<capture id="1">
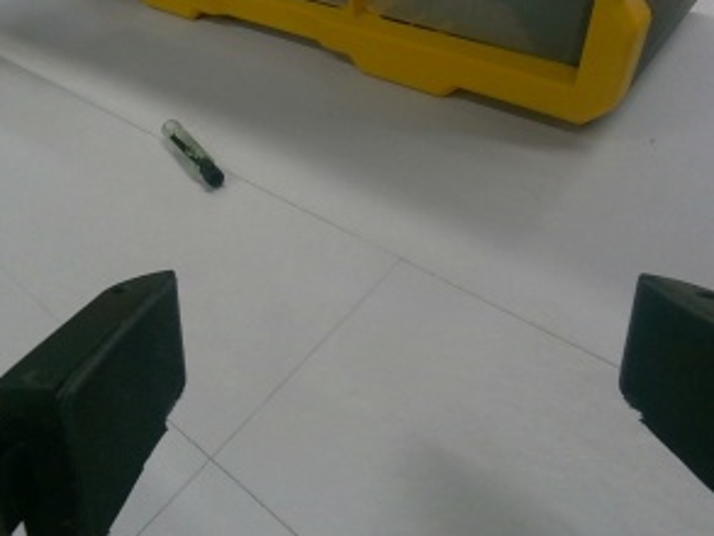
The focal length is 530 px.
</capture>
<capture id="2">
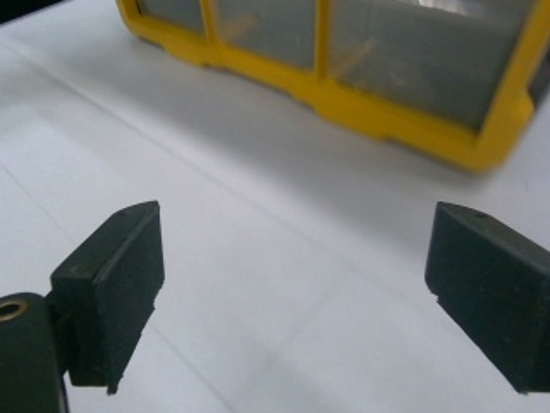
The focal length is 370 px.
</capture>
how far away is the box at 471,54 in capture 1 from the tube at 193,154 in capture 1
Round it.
Around 13 cm.
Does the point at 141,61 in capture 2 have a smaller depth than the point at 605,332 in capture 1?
No.
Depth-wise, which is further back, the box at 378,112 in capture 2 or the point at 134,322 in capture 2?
The box at 378,112 in capture 2.
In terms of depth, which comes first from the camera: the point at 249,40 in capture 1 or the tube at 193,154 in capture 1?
The tube at 193,154 in capture 1.
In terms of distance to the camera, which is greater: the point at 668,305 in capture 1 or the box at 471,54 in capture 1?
The box at 471,54 in capture 1.
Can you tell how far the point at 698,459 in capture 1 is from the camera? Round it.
Around 8 cm.
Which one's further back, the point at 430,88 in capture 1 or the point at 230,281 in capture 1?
The point at 430,88 in capture 1.
